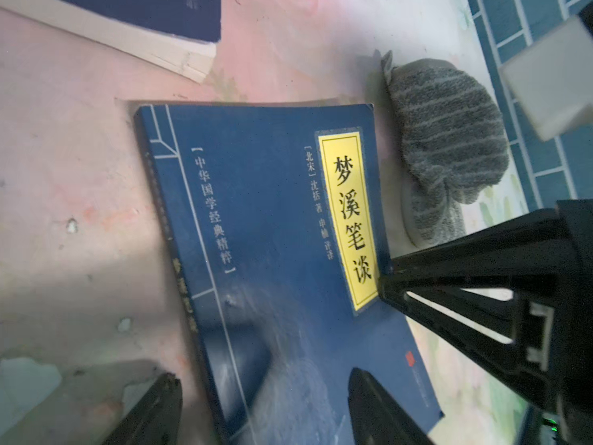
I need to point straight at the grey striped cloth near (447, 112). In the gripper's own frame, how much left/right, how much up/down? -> Right 0.13 meters, then up 0.07 meters.
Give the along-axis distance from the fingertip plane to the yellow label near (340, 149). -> 0.09 meters.
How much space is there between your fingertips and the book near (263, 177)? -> 0.07 meters.
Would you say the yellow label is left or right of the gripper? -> Right.
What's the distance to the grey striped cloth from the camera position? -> 0.19 meters.
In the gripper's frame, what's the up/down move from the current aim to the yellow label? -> Up 0.05 meters.
